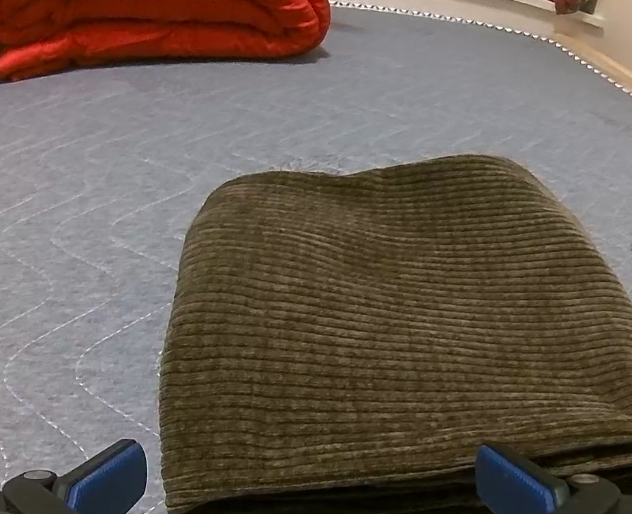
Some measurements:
Input: I'd like to know the distance between the spot at pixel (618, 143) and the spot at pixel (15, 269). Report lengths in mm.
Output: Close to 892 mm.
Input: Compare the depth of the spot at pixel (281, 129) and the spot at pixel (24, 48). Which is farther?
Output: I think the spot at pixel (24, 48).
Input: Tell me how far into the scene the spot at pixel (272, 340) sits, measured from the camera. Report lengths in mm.
Output: I'd estimate 241 mm.
Input: What distance separates the spot at pixel (127, 28) from the camera? Report lengths in mm.
Output: It's roughly 736 mm from the lens.
Input: What's nearer the camera in this picture, the spot at pixel (618, 143) or the spot at pixel (103, 469)?
Output: Should be the spot at pixel (103, 469).
Input: Along the viewing direction, how far away is the spot at pixel (15, 269)? Report lengths in mm.
Output: The depth is 358 mm.
